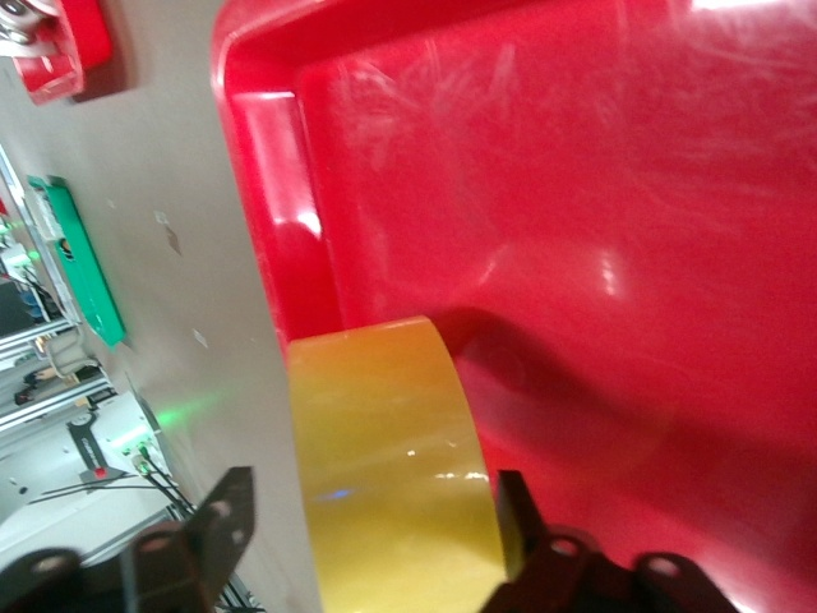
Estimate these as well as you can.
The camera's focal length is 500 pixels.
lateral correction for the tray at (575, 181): 0.056 m to the right
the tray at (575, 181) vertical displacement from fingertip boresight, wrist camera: 0.097 m up
